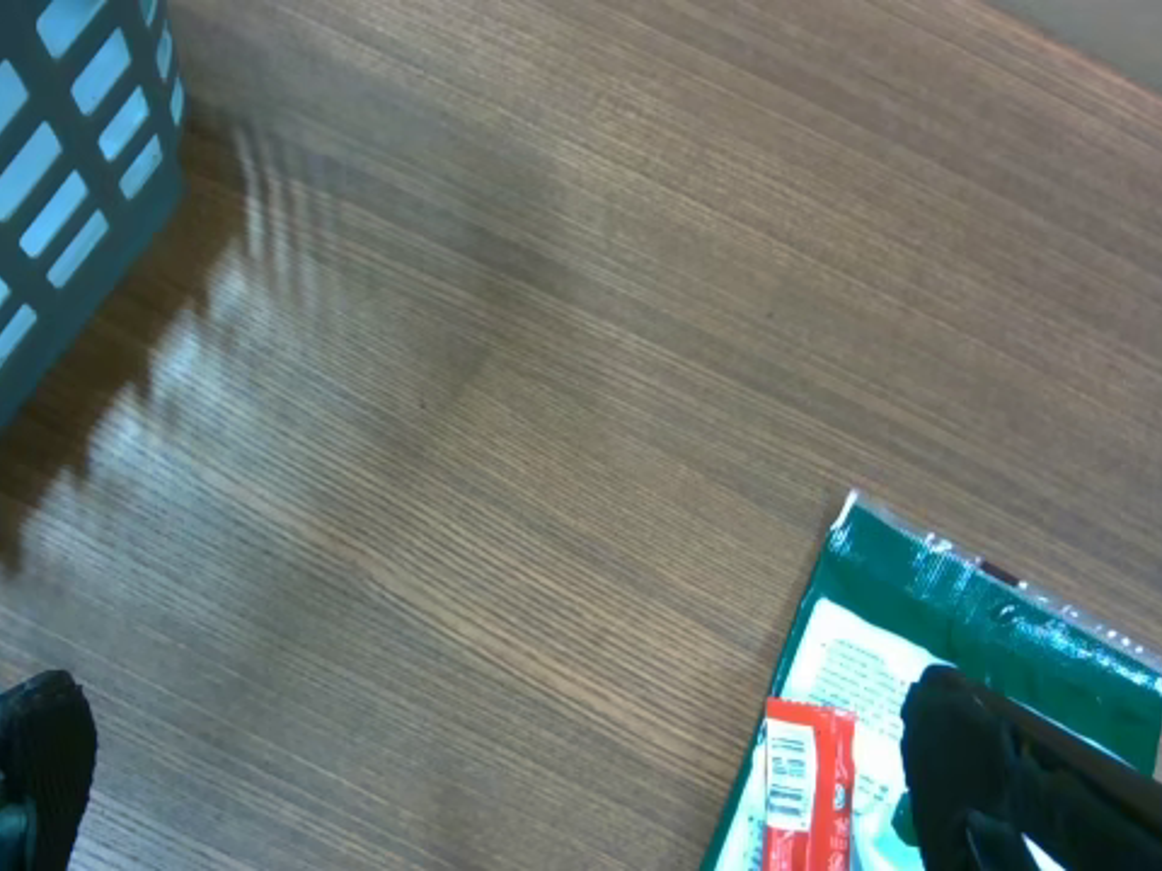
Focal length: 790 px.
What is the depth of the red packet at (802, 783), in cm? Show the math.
Real span ≈ 3.1 cm
Opposite edges: (765, 783), (852, 785)
Span in the image = sqrt((852 - 765)^2 + (785 - 783)^2) = 87 px
Depth = focal length * real span / span in the image = 790 * 3.1 / 87 = 28.1 cm
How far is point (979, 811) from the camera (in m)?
0.078
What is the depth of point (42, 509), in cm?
27.4
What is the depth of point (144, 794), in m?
0.254
